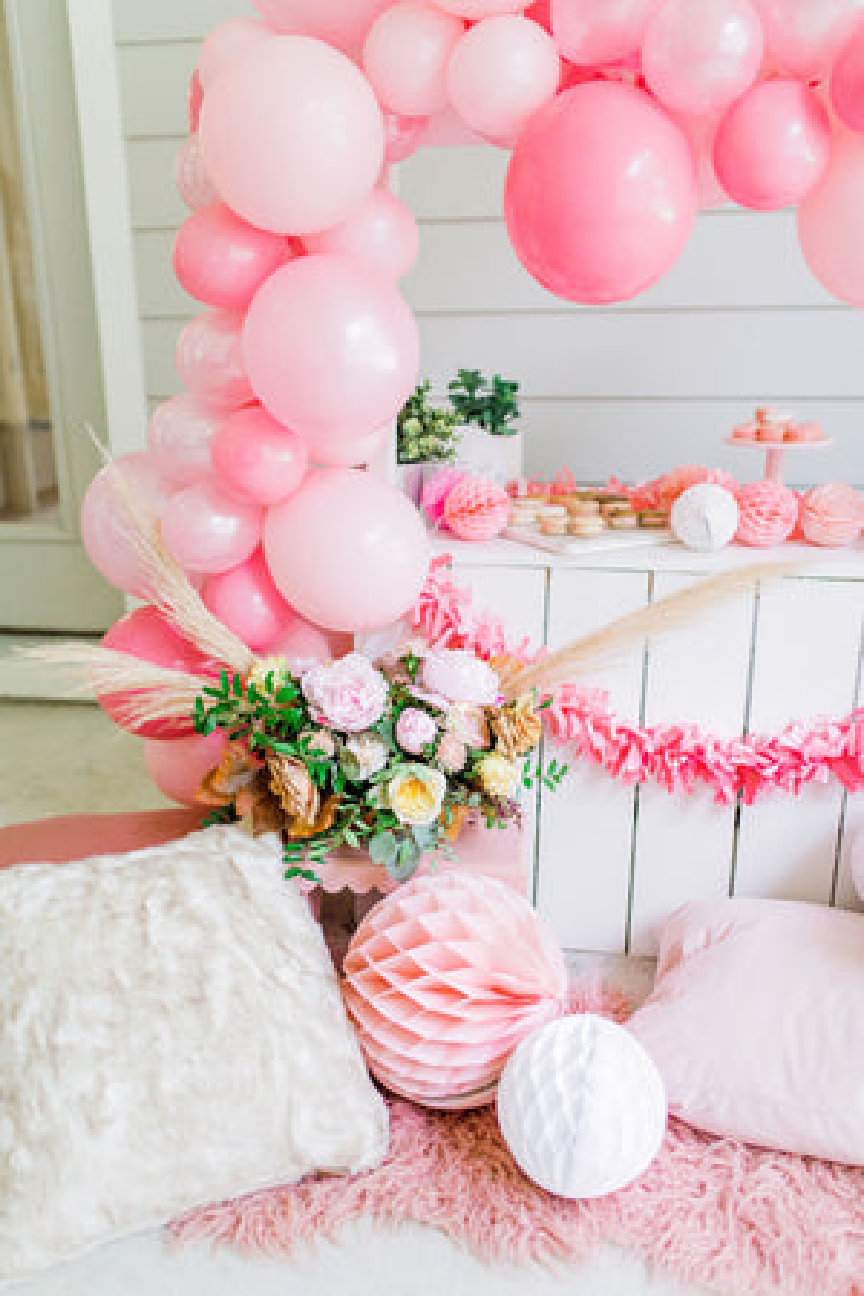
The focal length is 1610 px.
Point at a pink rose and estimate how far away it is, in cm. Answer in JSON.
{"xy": [347, 692], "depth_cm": 200.4}
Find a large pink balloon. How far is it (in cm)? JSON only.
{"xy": [600, 194], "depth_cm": 184.2}
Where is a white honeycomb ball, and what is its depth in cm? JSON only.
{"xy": [583, 1107], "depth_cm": 180.6}
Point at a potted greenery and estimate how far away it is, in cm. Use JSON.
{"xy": [424, 439], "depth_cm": 239.1}
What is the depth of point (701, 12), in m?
1.80
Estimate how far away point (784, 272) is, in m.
2.99
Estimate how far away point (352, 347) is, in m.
1.90
